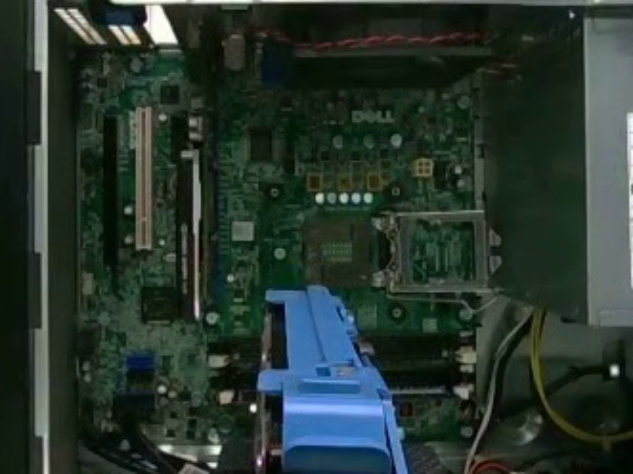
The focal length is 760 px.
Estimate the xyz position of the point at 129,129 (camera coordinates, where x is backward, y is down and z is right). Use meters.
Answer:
(-0.456, -0.066, -0.115)

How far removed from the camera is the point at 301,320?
220mm

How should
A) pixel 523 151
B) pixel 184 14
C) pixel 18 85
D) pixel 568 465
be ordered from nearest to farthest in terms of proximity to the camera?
pixel 18 85 → pixel 184 14 → pixel 523 151 → pixel 568 465

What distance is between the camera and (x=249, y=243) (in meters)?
0.467

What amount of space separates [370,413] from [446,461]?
1.227 ft

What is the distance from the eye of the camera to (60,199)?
0.359m

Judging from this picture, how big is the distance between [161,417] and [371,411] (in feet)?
1.157

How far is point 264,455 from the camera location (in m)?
0.139

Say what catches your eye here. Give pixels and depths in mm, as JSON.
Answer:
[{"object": "motherboard", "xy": [297, 201], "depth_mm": 467}]

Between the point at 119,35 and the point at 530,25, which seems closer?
the point at 530,25

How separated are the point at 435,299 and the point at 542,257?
9.5 centimetres

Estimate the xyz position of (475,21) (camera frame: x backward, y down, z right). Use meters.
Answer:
(-0.331, -0.094, 0.069)

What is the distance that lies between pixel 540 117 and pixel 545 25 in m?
0.049

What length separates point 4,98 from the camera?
0.299 meters

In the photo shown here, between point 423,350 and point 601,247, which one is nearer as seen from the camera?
point 601,247

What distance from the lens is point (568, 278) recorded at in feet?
1.179

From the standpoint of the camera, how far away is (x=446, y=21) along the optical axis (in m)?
0.328

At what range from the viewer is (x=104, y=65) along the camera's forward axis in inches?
17.84
